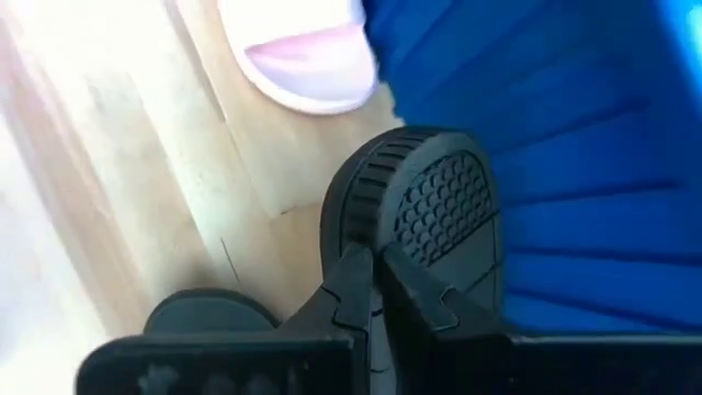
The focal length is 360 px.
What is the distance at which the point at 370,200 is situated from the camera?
11.2 cm

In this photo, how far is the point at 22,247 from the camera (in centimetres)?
21.8

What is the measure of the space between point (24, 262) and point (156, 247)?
0.073m

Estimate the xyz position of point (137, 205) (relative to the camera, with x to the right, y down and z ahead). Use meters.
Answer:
(-0.142, 0.007, 0.238)

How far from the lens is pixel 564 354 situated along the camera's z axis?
37 mm

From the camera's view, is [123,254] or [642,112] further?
[123,254]

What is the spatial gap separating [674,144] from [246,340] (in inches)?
5.56

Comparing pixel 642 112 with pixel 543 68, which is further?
pixel 543 68

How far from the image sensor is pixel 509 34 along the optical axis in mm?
164

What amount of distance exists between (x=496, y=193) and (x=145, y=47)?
25.2 cm

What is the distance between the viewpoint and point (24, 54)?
0.231 m

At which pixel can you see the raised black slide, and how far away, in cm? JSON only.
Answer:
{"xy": [422, 214], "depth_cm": 12.4}

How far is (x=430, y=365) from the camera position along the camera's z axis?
0.207ft

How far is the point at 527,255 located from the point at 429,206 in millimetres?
122

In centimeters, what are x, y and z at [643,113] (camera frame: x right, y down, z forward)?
(9.9, -2.8, 11.9)

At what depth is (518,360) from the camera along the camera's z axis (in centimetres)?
3.8

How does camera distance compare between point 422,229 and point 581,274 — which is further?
point 581,274

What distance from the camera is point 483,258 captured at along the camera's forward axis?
14.8 centimetres
